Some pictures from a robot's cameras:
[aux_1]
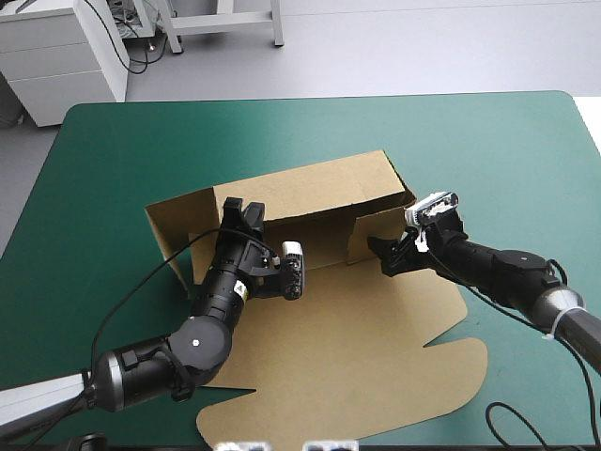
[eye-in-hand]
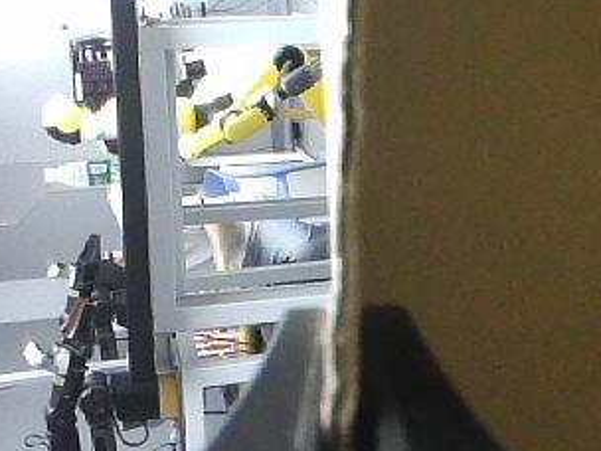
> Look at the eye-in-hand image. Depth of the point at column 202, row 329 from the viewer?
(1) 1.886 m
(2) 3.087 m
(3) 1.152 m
(1) 1.886 m
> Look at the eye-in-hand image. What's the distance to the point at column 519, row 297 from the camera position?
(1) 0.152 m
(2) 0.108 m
(1) 0.152 m
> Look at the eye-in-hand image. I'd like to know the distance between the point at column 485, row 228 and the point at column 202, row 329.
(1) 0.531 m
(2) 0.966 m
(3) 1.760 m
(3) 1.760 m
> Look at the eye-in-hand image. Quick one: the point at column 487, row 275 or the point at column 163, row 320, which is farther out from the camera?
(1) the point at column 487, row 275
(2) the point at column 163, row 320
(2) the point at column 163, row 320
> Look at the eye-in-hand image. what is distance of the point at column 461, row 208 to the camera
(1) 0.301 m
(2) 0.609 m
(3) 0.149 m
(3) 0.149 m
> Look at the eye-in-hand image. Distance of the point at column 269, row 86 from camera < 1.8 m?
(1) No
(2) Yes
(1) No
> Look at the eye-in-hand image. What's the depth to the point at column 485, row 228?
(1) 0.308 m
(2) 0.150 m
(2) 0.150 m
